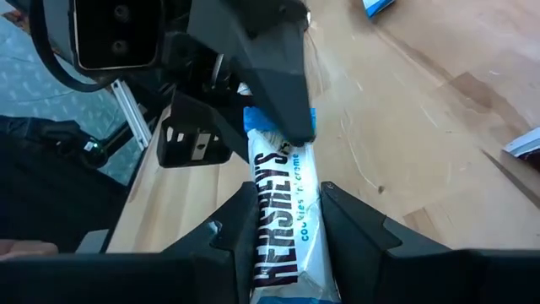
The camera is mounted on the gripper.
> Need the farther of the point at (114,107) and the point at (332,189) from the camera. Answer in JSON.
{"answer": "point at (114,107)"}
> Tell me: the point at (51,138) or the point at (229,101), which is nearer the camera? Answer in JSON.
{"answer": "point at (229,101)"}
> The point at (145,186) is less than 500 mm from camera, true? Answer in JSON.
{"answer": true}
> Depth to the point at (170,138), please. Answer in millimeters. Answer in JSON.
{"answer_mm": 182}
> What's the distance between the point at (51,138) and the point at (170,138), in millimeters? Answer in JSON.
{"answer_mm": 543}
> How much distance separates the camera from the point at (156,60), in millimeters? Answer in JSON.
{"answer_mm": 162}
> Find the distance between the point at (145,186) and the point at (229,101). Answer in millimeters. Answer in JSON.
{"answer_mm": 268}
